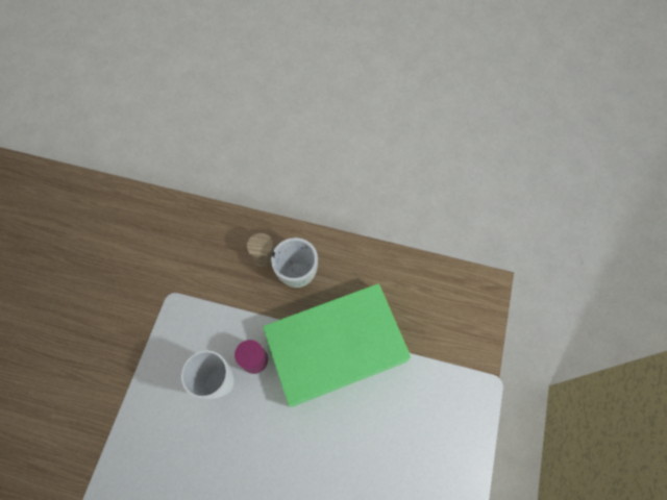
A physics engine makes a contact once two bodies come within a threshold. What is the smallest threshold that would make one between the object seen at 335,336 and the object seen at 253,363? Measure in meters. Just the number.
0.007
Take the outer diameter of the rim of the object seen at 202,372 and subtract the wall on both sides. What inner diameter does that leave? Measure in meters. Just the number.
0.047
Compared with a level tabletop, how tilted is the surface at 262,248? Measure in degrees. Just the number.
1
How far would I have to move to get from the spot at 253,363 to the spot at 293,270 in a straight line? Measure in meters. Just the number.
0.141
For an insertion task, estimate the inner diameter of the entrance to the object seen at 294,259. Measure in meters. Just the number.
0.050
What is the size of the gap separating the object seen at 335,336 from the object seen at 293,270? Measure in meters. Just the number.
0.033
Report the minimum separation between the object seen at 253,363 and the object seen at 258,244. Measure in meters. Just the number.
0.106
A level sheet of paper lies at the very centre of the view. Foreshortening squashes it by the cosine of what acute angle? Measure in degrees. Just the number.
22
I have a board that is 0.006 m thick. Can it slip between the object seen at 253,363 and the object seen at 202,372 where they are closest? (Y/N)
Y.
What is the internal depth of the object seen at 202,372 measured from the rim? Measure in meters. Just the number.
0.072
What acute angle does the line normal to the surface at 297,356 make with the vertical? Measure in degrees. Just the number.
0
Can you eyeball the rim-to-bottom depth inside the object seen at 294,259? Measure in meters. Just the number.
0.055
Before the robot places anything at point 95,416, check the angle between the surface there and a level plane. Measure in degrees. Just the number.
0
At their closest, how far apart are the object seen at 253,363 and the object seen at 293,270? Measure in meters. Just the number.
0.079
